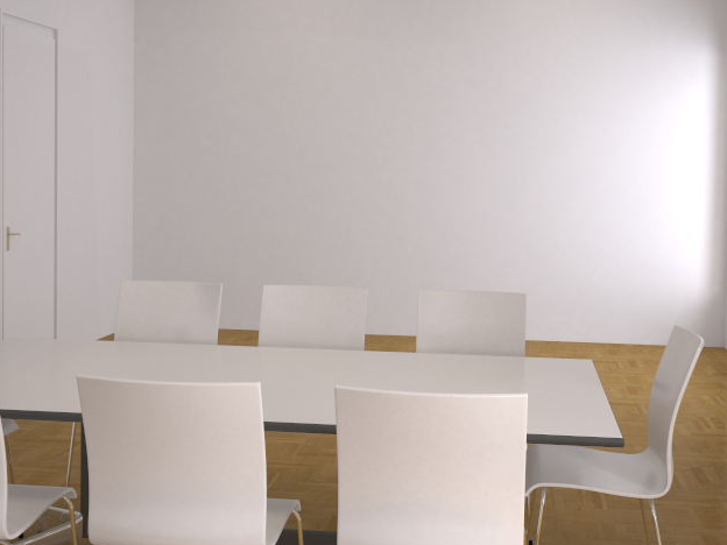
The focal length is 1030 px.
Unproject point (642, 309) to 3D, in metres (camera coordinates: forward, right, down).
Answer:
(8.72, 2.38, 0.31)

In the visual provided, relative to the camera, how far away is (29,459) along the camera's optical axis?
5.19 metres

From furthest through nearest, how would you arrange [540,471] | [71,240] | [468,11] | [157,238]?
[157,238], [468,11], [71,240], [540,471]

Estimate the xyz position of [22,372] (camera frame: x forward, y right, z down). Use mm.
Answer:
(3703, -1193, 347)

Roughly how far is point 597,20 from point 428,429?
6.76m

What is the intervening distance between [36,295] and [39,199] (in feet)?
2.23

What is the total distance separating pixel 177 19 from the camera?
29.8ft

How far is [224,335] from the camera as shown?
8.91 m

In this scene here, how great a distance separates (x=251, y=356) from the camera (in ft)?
13.3

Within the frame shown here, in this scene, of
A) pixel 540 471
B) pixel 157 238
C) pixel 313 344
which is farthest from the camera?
pixel 157 238

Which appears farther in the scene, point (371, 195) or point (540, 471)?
point (371, 195)

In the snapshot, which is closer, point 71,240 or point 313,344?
point 313,344

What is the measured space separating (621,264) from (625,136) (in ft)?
3.57

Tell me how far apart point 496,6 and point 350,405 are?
22.0 feet

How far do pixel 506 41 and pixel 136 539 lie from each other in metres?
6.75

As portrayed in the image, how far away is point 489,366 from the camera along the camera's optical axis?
391cm

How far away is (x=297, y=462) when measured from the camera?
517cm

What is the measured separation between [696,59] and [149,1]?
4.75 meters

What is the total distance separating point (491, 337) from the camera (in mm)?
4500

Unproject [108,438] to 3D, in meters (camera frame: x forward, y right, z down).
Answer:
(2.70, -0.65, 0.42)

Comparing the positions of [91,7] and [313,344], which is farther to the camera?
[91,7]

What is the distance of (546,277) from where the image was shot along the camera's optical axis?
8.82 metres

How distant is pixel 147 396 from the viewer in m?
2.61
